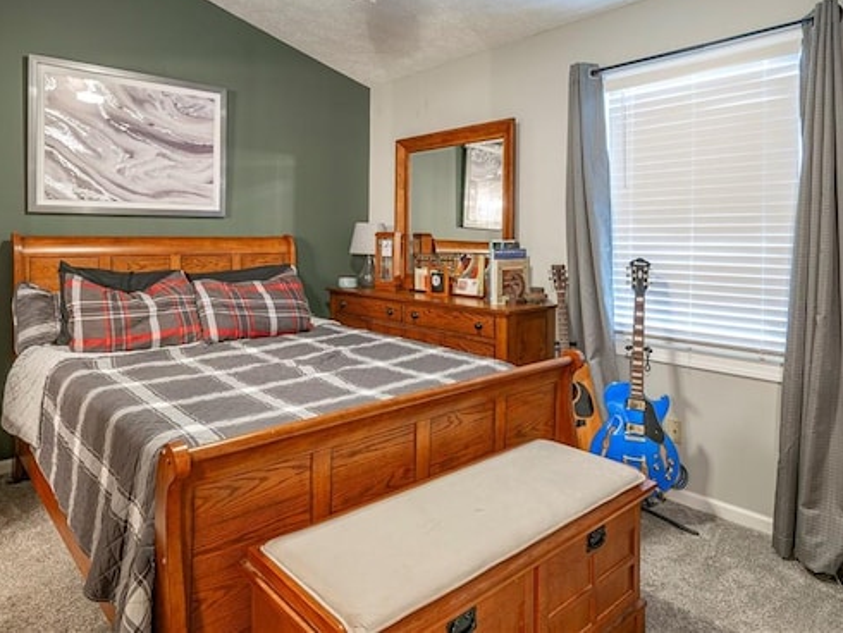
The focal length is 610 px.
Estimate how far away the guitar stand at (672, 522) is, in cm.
279.9
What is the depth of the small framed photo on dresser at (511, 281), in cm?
341.1
